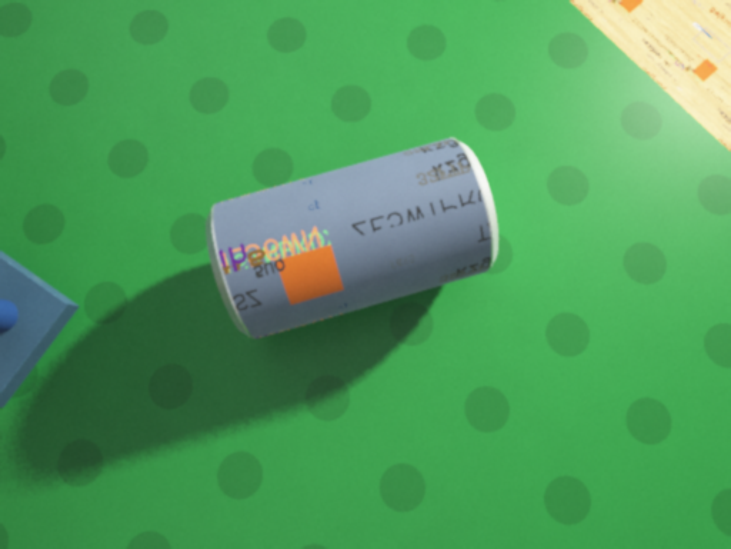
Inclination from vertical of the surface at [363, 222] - 85°
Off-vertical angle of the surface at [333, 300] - 28°
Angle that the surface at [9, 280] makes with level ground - 0°
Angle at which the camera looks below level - 80°
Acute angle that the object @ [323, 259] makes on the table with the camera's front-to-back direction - 78°
